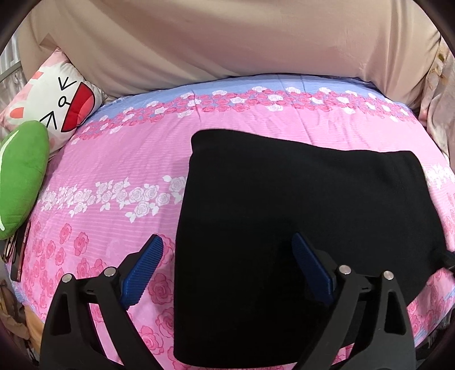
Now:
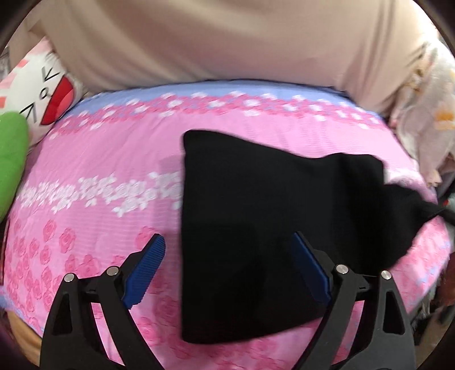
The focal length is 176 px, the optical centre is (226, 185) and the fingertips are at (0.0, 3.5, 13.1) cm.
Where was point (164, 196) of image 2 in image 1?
[177, 201]
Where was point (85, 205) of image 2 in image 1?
[100, 209]
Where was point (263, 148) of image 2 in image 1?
[285, 145]
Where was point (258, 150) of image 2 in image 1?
[278, 147]
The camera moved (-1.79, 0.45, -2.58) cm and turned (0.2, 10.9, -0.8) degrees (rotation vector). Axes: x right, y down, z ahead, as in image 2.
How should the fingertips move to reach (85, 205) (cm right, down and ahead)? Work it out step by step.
Match in image 1: (100, 209)
Lens distortion: too large to triangulate
Depth by eye ≈ 20.4 cm
Right of the camera ≈ -21.7 cm
Down from the camera ≈ 3.1 cm
From the fingertips = (right, down, depth) − fingertips = (-21.7, 3.1, 20.4) − (0.0, 3.5, 13.1) = (-21.7, -0.4, 7.3) cm
Between the fingers? no
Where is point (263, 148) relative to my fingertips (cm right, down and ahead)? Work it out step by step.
Match in image 1: (285, 145)
Lens distortion: too large to triangulate
Depth by eye ≈ 25.3 cm
Right of the camera ≈ 5.4 cm
Down from the camera ≈ -5.5 cm
From the fingertips = (right, down, depth) − fingertips = (5.4, -5.5, 25.3) − (0.0, 3.5, 13.1) = (5.4, -9.0, 12.2) cm
Between the fingers? no
